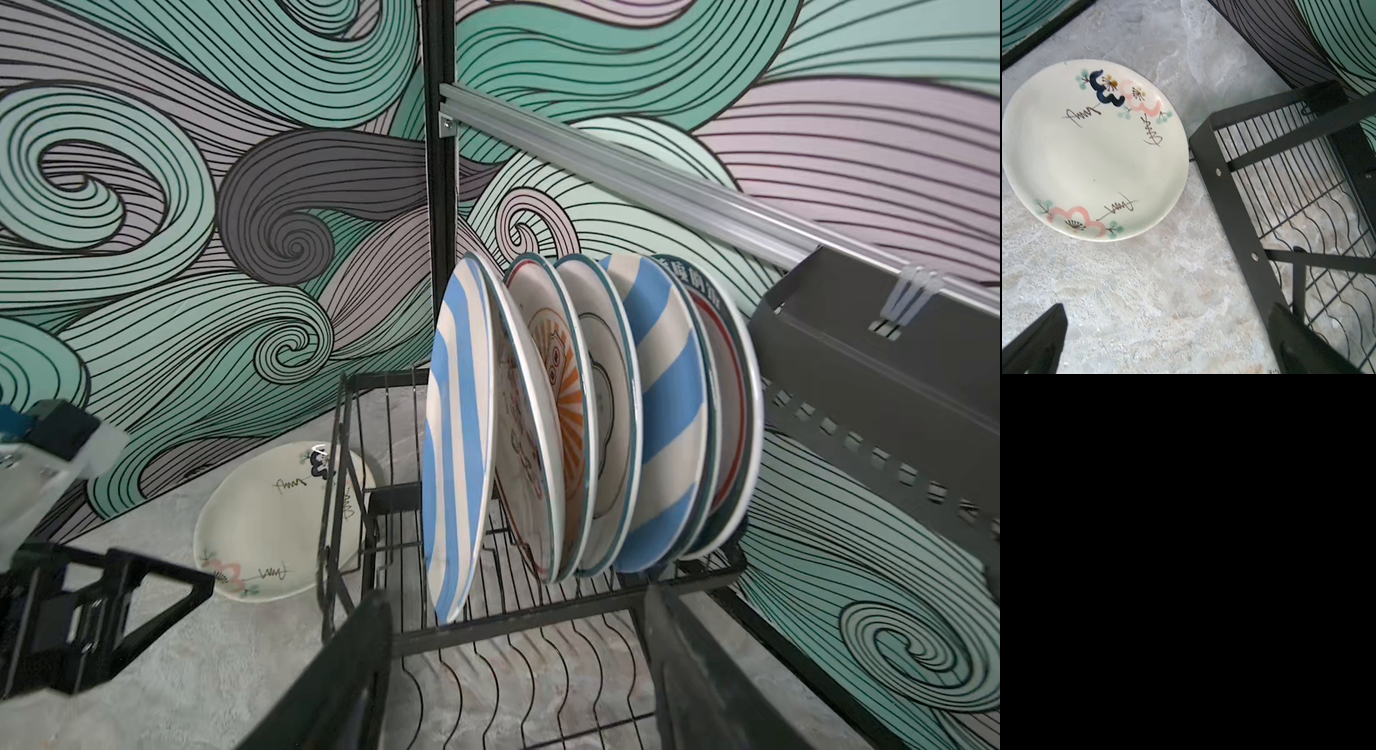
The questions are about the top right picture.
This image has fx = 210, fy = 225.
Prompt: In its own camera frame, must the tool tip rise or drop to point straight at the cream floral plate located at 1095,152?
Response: up

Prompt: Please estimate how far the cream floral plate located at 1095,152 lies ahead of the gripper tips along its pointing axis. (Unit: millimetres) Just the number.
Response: 176

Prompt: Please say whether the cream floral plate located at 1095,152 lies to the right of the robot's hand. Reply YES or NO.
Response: NO

